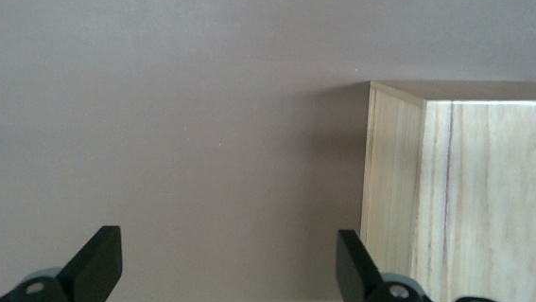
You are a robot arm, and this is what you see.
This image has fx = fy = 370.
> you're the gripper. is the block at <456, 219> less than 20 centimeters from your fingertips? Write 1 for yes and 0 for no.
0
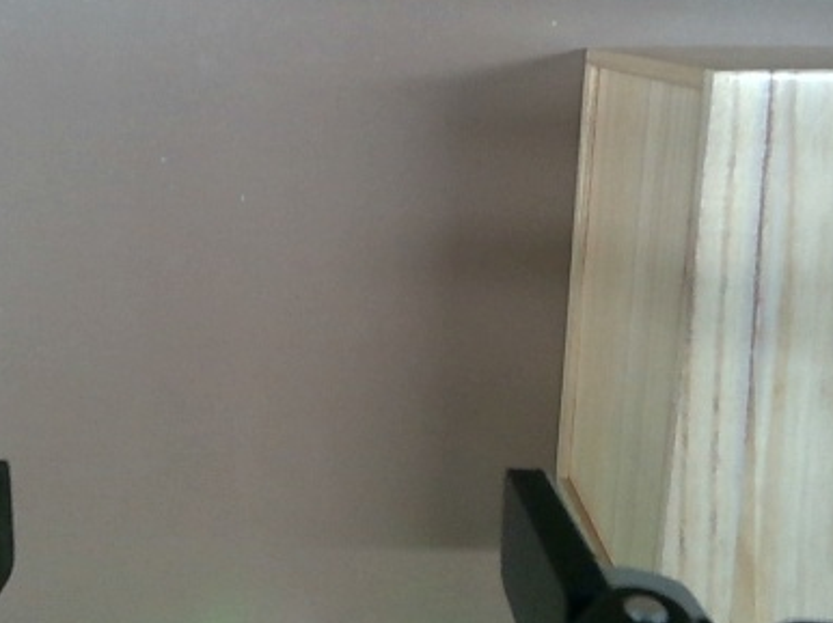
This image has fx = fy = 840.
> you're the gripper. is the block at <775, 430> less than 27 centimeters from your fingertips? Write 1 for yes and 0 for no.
0
